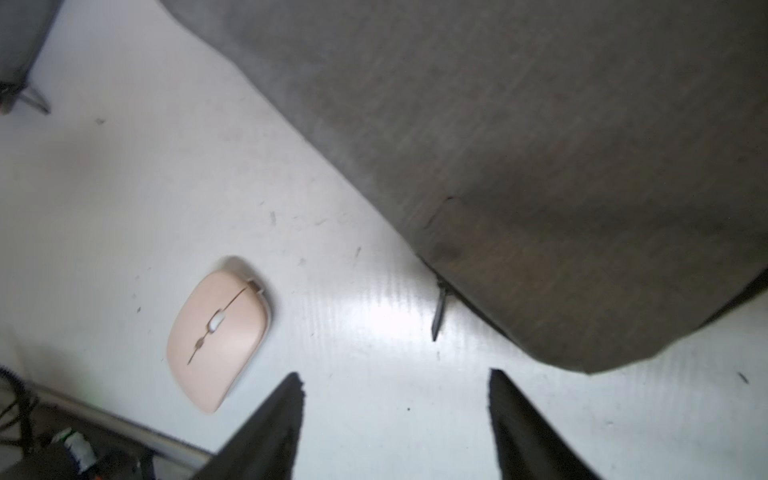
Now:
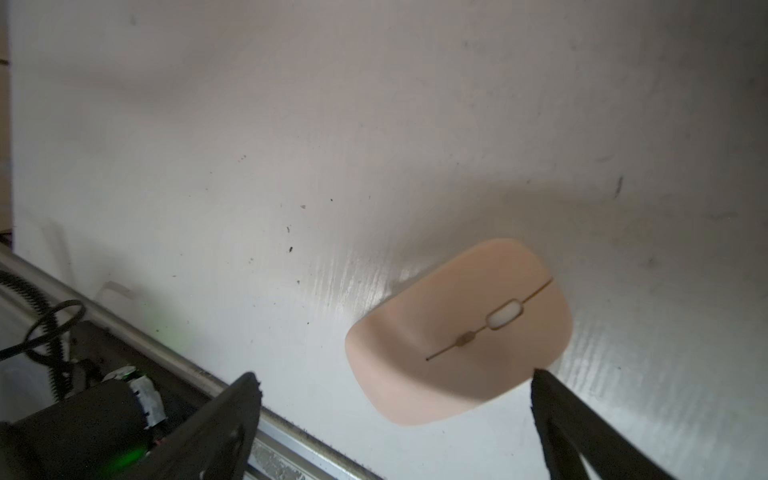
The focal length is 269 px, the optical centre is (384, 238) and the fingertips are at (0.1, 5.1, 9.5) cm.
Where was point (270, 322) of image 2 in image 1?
[142, 365]
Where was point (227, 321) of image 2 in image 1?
[121, 373]
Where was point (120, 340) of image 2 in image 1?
[64, 411]
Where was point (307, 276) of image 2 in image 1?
[153, 324]
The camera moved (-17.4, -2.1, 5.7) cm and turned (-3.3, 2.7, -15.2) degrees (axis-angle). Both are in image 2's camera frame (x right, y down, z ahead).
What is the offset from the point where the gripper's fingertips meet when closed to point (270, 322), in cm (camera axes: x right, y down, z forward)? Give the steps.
In image 1: (142, 365)
Lens distortion: small
Without the rotation = (142, 365) rotated by (3.3, -2.7, 15.2) degrees = (99, 282)
Shift in x = 99 - 270 = -171 px
Pixels from centre = 99 - 384 = -285 px
Depth = (focal length * move right - pixels from centre * move ahead) / shift = (269 * (-17.4) - (-285) * 5.7) / (-171) = (-4680.6 - (-1624.5)) / (-171) = -3056.1 / (-171) = 17.9 cm
Right of the camera ≈ -7.6 cm
Down from the camera ≈ 5.2 cm
From the fingertips = (right, down, depth) - fingertips = (-7.6, 5.2, 17.9) - (0.1, 5.1, 9.5) = (-7.7, 0.1, 8.4) cm
Between the fingers? no
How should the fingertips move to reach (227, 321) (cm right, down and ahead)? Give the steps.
In image 1: (121, 373)
Lens distortion: small
Without the rotation = (121, 373) rotated by (3.3, -2.7, 15.2) degrees = (75, 284)
Shift in x = 75 - 227 = -152 px
Pixels from centre = 75 - 384 = -309 px
Depth = (focal length * move right - pixels from centre * move ahead) / shift = (269 * (-17.4) - (-309) * 5.7) / (-152) = (-4680.6 - (-1761.3)) / (-152) = -2919.3 / (-152) = 19.2 cm
Right of the camera ≈ -11.2 cm
Down from the camera ≈ 5.5 cm
From the fingertips = (right, down, depth) - fingertips = (-11.2, 5.5, 19.2) - (0.1, 5.1, 9.5) = (-11.3, 0.4, 9.7) cm
Between the fingers? no
